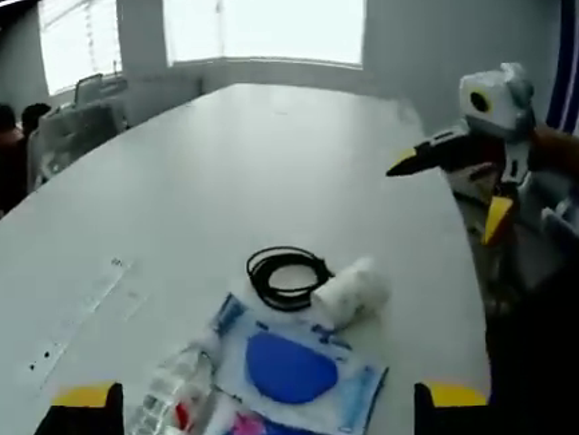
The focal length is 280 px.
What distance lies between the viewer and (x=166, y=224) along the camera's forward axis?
51.1 centimetres

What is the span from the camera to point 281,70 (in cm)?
218.1

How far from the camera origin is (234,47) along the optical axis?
2.237 meters

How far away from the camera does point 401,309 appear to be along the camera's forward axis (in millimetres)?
368

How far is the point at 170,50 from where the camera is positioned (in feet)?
7.822

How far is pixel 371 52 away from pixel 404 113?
36.49 inches

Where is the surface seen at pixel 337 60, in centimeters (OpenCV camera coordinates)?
(38.8, -127.5, 203.5)

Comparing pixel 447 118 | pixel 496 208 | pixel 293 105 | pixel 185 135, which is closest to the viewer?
pixel 496 208

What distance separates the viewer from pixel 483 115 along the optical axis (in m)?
0.218

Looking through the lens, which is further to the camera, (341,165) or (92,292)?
(341,165)

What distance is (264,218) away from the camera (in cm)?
52.6

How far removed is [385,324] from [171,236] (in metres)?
0.385

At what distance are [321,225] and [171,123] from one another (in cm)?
85.0

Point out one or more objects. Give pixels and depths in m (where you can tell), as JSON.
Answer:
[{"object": "flush socket strip", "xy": [78, 316], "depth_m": 0.330}, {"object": "clear plastic bottle", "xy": [171, 408]}, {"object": "tipped paper cup", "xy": [348, 288], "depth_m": 0.321}, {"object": "white table", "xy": [198, 167], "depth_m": 0.701}, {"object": "coiled black cable", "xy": [288, 275]}]

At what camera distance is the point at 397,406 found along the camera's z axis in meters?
0.255

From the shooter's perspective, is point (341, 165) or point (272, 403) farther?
point (341, 165)

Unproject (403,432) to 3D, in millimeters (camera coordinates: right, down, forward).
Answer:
(129, 231, 228)

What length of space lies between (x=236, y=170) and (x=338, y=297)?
46.3cm
